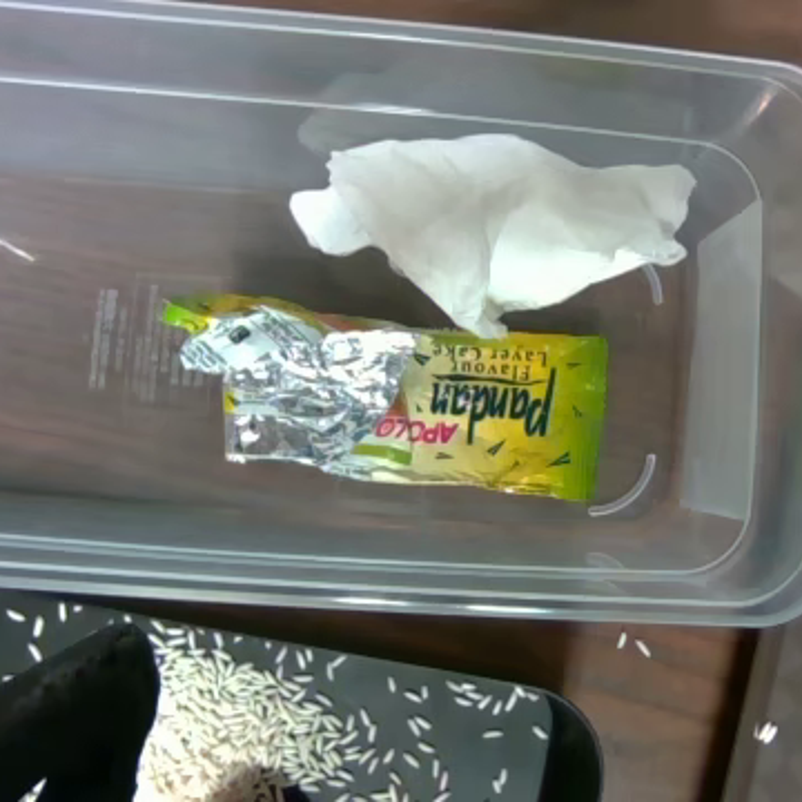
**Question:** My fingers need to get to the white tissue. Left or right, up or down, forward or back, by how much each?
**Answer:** 0.2 cm to the right / 2.7 cm up / 13.7 cm forward.

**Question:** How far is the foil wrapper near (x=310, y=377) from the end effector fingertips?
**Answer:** Approximately 14.3 cm.

